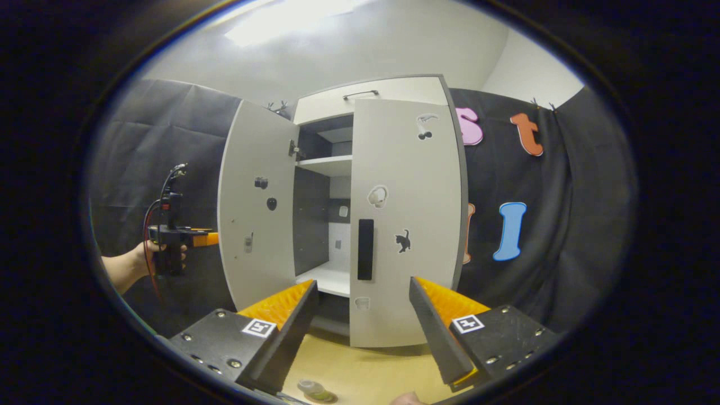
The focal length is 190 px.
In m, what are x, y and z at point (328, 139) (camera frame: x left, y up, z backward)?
(0.141, 0.333, -0.724)

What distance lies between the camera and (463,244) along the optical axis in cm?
38.3

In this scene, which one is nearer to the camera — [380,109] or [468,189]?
[380,109]

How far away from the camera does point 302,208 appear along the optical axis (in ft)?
1.982

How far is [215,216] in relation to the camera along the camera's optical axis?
68.4 centimetres

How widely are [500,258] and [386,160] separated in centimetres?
78.5

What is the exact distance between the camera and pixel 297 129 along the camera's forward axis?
53.3 centimetres

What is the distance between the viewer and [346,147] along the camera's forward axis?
768 millimetres

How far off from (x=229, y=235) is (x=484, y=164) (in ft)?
3.131

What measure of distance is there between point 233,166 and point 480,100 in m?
1.085

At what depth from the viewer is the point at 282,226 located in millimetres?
497

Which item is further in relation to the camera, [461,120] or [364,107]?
[461,120]

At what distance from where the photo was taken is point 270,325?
6.7cm

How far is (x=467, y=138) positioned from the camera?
2.192ft

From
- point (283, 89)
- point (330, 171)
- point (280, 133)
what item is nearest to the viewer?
point (280, 133)

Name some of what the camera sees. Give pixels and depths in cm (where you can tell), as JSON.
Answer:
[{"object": "small clear bottle", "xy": [315, 390]}, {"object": "light wooden table", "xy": [360, 371]}, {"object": "tall two-door cabinet", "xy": [371, 95], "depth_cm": 46.2}, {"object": "black bar handle", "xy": [365, 249], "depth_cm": 33.4}]

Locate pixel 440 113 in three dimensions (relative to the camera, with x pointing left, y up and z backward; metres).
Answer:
(-0.196, 0.261, -0.358)

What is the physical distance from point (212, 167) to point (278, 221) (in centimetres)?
60.6
